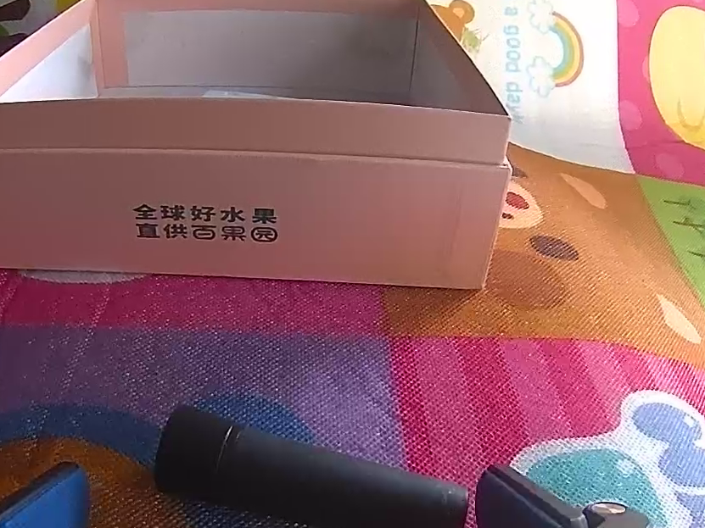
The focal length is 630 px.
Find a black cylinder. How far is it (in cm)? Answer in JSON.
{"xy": [208, 458], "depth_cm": 14.1}
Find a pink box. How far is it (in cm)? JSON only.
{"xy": [288, 132], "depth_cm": 18.8}
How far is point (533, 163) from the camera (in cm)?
33.6
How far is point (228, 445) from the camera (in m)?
0.140
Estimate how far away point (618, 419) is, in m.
0.178
